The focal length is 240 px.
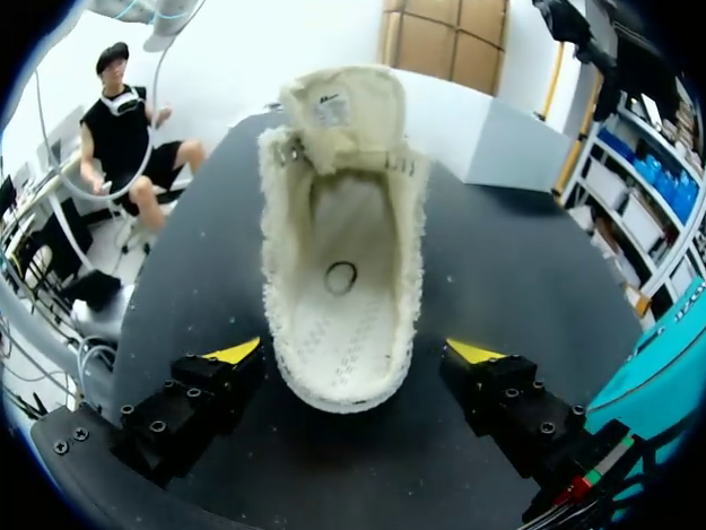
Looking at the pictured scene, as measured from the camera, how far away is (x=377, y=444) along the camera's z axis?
0.105 metres

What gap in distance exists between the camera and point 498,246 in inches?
8.90

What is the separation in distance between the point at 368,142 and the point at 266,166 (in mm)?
93

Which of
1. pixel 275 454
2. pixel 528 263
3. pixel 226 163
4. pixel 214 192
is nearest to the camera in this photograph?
pixel 275 454

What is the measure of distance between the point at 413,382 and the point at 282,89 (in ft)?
0.650

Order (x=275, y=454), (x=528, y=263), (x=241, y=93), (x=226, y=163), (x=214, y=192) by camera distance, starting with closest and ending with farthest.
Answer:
(x=275, y=454)
(x=528, y=263)
(x=214, y=192)
(x=226, y=163)
(x=241, y=93)

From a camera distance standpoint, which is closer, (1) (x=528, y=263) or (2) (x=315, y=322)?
(2) (x=315, y=322)

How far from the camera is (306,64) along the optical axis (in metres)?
0.983

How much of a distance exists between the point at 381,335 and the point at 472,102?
328 millimetres

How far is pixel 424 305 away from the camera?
0.170m

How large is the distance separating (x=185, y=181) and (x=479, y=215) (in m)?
1.876

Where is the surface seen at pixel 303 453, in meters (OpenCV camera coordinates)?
(-0.027, 0.102, 0.097)

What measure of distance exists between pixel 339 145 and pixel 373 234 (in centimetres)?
7.9

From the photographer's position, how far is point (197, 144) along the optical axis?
0.993 m

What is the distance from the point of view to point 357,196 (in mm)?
239

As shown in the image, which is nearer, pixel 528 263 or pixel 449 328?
pixel 449 328

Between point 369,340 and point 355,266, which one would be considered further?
point 355,266

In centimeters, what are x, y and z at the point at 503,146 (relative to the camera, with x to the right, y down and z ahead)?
(22.6, -17.7, 27.5)

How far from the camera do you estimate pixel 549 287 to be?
19.3 cm

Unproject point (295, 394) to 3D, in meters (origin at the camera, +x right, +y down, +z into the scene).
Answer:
(-0.033, 0.075, 0.121)

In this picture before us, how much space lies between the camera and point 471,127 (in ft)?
0.877

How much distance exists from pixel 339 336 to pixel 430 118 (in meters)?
0.395

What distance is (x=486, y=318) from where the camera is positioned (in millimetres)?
166
